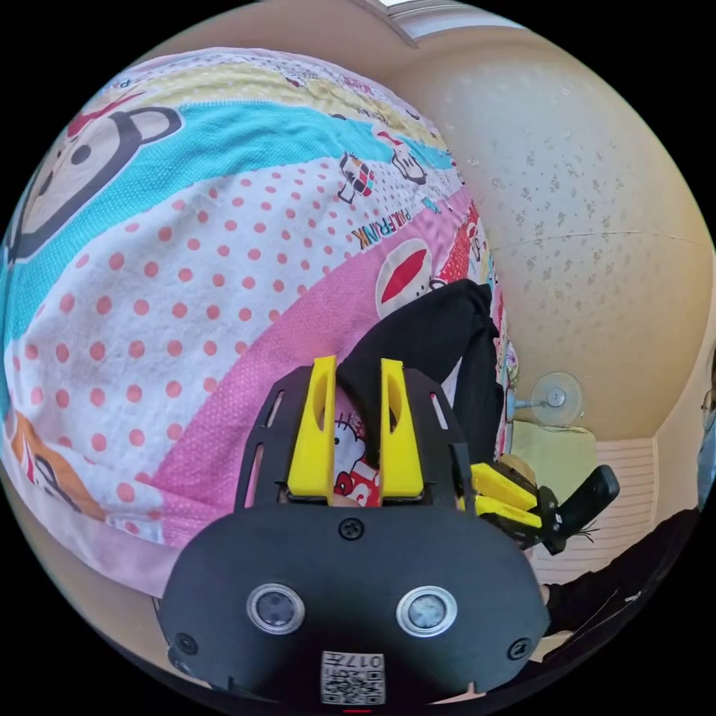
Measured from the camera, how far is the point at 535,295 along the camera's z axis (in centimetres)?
120.6

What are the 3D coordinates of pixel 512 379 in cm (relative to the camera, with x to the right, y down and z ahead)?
(129.8, 11.3, 152.1)

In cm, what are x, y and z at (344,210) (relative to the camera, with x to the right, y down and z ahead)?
(-2.0, -19.4, 22.2)

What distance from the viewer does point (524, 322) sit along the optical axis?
1.402 m

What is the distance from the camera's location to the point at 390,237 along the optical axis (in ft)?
0.963

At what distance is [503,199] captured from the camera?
2.909 feet

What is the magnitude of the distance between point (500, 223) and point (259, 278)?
1571 millimetres

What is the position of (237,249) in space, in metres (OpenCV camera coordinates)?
(-0.101, -0.095, 0.140)

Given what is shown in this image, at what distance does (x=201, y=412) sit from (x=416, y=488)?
0.466 feet

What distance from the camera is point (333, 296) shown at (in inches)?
8.52

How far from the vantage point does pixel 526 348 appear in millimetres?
1544

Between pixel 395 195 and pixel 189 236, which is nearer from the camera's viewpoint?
pixel 189 236

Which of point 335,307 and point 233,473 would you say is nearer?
point 233,473

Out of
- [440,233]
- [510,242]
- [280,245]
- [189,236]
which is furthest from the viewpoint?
[510,242]

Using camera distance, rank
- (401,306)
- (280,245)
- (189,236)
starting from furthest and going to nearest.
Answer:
(401,306)
(280,245)
(189,236)

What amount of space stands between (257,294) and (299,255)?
62 mm

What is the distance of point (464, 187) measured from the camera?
35.40 inches

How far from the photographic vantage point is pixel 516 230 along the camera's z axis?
0.980m

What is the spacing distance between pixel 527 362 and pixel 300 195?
2191 mm

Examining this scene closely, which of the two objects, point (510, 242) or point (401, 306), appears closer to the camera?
point (401, 306)

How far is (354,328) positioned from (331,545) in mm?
214

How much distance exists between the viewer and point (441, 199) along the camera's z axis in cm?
51.8

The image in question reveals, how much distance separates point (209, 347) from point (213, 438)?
0.213 feet
